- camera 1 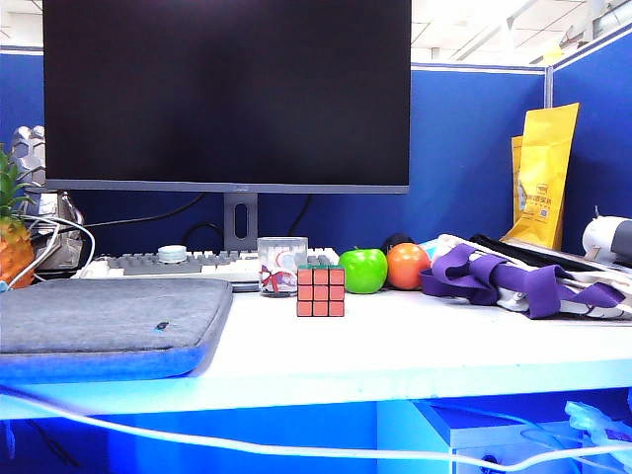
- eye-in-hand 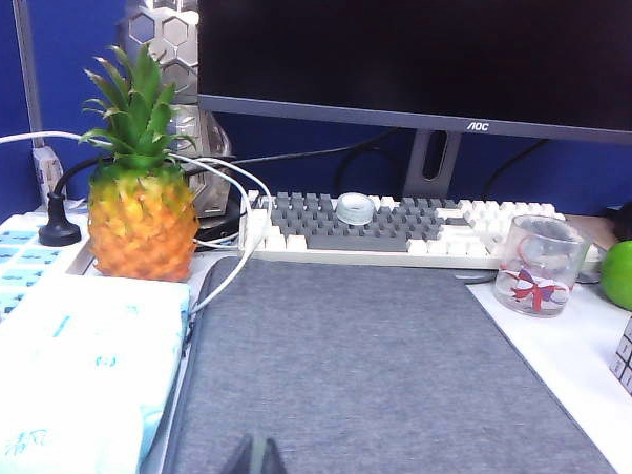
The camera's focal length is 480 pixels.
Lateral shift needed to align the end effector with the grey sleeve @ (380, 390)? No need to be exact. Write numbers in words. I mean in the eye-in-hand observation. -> six centimetres to the right
